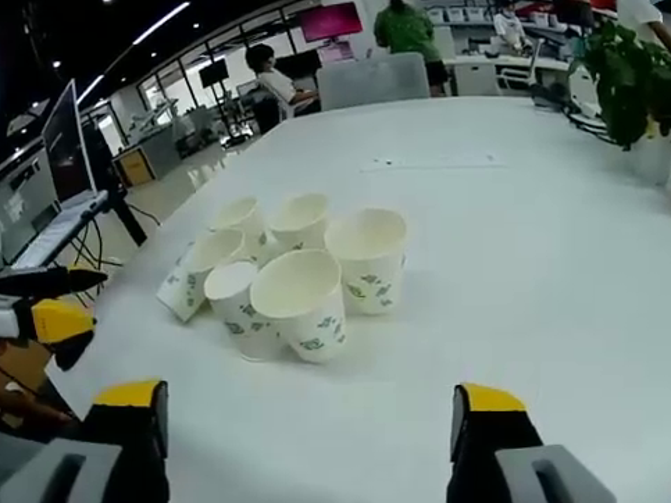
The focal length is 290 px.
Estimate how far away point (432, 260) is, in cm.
30.8
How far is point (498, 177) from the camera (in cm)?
39.7
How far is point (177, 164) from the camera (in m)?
4.188
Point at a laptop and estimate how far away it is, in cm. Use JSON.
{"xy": [79, 200], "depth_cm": 47.1}
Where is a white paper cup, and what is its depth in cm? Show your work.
Position in the image: (296, 291)
Edge pixels: (256, 310), (341, 303)
Apparent span = √((341 − 256)² + (310 − 303)²) = 85 px
True span ≈ 6.5 cm
Distance from the camera = focal length × true span / apparent span = 290 × 6.5 / 85 = 22.2 cm
